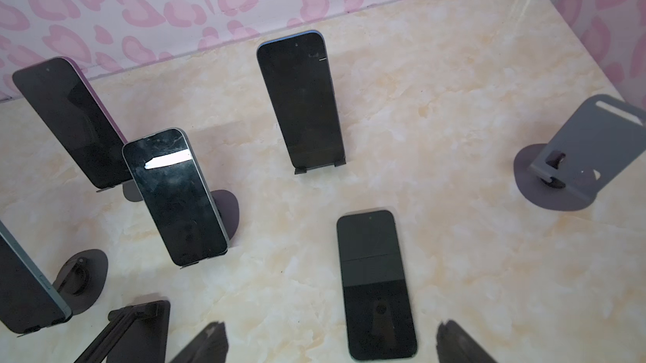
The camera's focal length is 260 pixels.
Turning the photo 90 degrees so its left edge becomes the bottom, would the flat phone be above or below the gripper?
above
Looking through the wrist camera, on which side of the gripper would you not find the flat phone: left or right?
left
